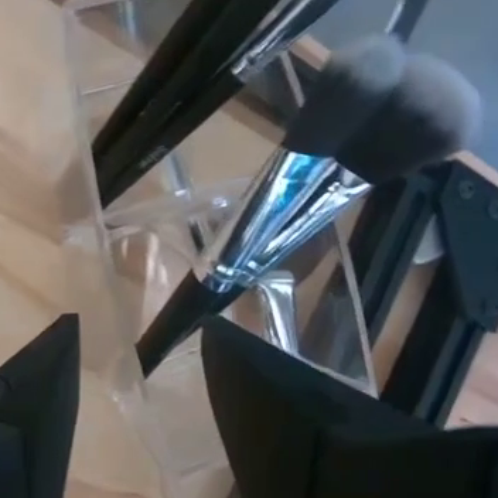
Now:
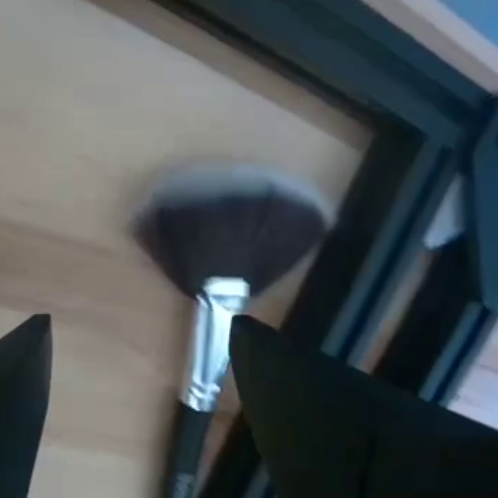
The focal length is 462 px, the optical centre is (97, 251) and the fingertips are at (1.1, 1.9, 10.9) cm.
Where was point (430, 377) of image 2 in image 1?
[431, 379]
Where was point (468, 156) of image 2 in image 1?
[438, 200]
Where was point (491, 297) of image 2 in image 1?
[472, 312]
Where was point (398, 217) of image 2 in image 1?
[392, 239]
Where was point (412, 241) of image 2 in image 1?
[404, 258]
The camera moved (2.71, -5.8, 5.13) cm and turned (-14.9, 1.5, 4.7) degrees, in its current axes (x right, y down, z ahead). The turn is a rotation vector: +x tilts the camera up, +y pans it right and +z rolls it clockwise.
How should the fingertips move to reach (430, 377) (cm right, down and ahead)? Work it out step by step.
In image 1: (431, 379)
Lens distortion: small
Corrected for the turn = (431, 379) rotated by (14.9, -1.5, -4.7) degrees = (408, 229)
Parallax in y = 229 - 377 = -148 px
Pixels from centre = 229 - 251 = -22 px
Depth = (focal length × move down - pixels from centre × move ahead) / parallax = (462 × (-5.8) - (-22) × 5.13) / (-148) = (-2679.6 - (-112.86)) / (-148) = -2566.74 / (-148) = 17.3 cm
Right of the camera ≈ 12.6 cm
Down from the camera ≈ 4.8 cm
Offset = (right, down, depth) - fingertips = (12.6, 4.8, 17.3) - (1.1, 1.9, 10.9) = (11.5, 2.9, 6.4) cm
Would the fingertips close on that exact spot? no
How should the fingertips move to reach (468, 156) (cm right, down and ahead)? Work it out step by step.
In image 1: (438, 200)
Lens distortion: small
Corrected for the turn = (438, 200) rotated by (14.9, -1.5, -4.7) degrees = (433, 44)
Parallax in y = 44 - 156 = -112 px
Pixels from centre = 44 - 251 = -207 px
Depth = (focal length × move down - pixels from centre × move ahead) / parallax = (462 × (-5.8) - (-207) × 5.13) / (-112) = (-2679.6 - (-1061.91)) / (-112) = -1617.69 / (-112) = 14.4 cm
Right of the camera ≈ 11.7 cm
Down from the camera ≈ -3.0 cm
Offset = (right, down, depth) - fingertips = (11.7, -3.0, 14.4) - (1.1, 1.9, 10.9) = (10.6, -4.9, 3.5) cm
Would the fingertips close on that exact spot? no
